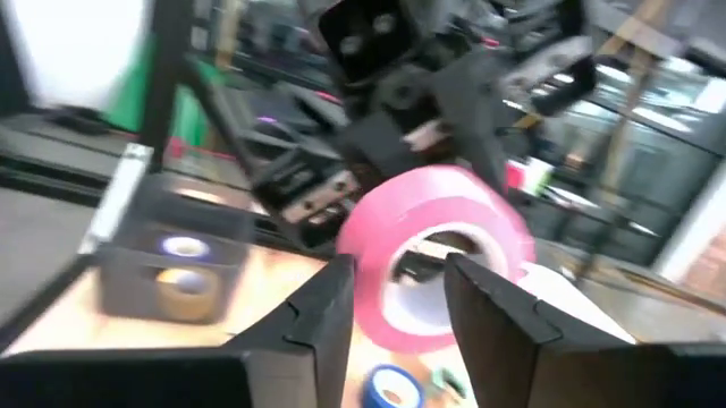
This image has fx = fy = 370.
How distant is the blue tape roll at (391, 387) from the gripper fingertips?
32.1 cm

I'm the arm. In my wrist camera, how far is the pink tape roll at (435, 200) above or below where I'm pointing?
up 1.9 cm

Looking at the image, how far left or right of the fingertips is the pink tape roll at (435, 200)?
right 0.8 cm

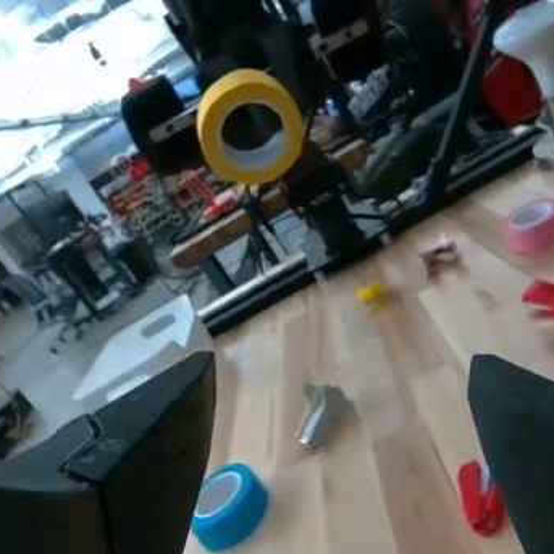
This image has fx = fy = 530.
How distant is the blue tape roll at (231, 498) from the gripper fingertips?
30.9 cm

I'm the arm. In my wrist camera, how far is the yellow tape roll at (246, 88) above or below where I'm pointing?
up 6.4 cm

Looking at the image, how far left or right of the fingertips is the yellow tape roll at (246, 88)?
left 4.4 cm

